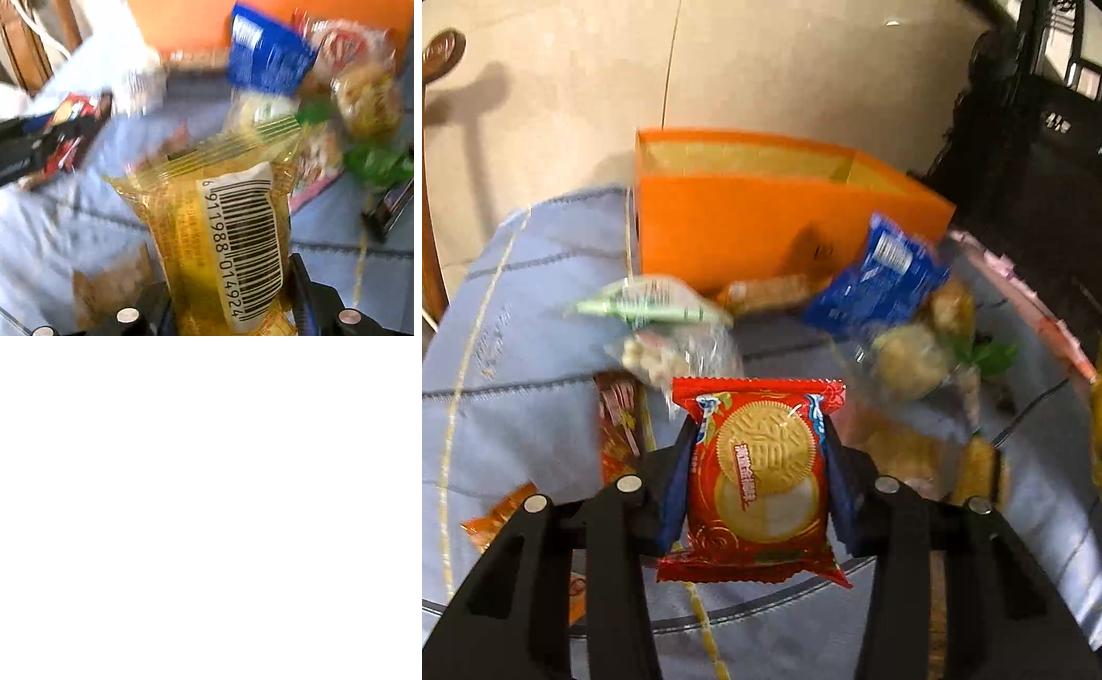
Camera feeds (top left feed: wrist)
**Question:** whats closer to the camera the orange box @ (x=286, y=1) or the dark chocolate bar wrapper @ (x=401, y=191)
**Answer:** The dark chocolate bar wrapper.

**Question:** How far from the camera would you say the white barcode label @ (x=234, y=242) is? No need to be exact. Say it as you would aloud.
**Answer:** Eighty-seven millimetres.

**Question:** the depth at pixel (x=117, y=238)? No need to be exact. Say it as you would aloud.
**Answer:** Two hundred sixty-three millimetres.

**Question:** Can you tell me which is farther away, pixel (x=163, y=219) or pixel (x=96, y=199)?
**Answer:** Pixel (x=96, y=199).

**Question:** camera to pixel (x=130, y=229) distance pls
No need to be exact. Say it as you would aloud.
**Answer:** Two hundred sixty-five millimetres.

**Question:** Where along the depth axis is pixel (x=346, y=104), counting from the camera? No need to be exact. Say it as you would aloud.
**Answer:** Two hundred twenty-eight millimetres.

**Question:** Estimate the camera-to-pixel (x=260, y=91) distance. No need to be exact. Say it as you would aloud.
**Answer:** Two hundred seventy-four millimetres.

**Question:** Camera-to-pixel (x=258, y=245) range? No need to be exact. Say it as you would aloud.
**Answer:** Eighty-nine millimetres.

